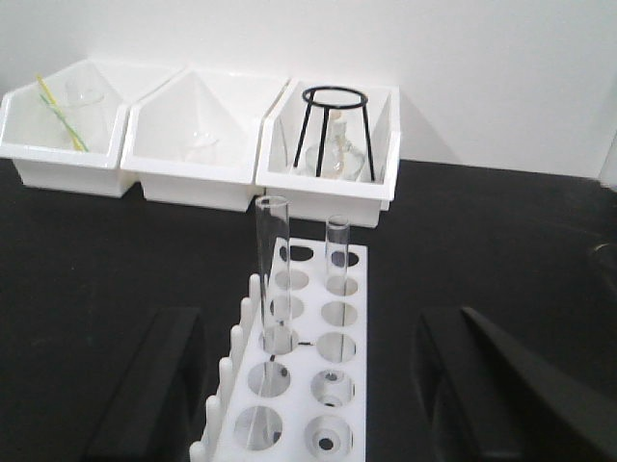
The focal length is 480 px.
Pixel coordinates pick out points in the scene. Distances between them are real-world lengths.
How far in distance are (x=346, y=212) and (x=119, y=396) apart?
1.570 ft

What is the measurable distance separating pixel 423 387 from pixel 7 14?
0.84m

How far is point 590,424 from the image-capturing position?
2.58 inches

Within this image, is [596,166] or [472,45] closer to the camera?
[472,45]

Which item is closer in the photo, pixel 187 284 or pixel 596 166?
pixel 187 284

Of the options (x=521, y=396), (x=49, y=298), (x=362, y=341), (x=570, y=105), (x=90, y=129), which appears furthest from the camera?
(x=570, y=105)

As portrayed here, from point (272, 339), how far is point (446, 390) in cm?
20.4

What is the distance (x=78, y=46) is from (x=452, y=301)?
0.64m

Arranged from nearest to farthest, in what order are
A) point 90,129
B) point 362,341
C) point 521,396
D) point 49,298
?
point 521,396 → point 362,341 → point 49,298 → point 90,129

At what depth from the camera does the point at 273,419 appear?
23.7 centimetres

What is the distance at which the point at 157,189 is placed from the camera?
57.8 centimetres

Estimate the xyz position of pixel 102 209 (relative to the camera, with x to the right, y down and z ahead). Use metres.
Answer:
(-0.244, -0.007, 0.571)

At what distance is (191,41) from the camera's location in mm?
696

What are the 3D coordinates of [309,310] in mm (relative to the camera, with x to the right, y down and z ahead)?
(1, 60, 302)

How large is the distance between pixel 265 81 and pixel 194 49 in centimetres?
11.4

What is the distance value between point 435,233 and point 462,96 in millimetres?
233

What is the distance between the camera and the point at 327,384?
0.26 metres

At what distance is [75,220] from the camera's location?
0.55 metres

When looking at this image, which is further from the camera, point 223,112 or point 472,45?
point 223,112

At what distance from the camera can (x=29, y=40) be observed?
2.392 ft

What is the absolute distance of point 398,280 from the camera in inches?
19.20

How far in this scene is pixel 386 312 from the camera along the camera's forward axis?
44.7 centimetres

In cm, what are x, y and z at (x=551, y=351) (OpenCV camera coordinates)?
(20.9, 11.8, 41.4)
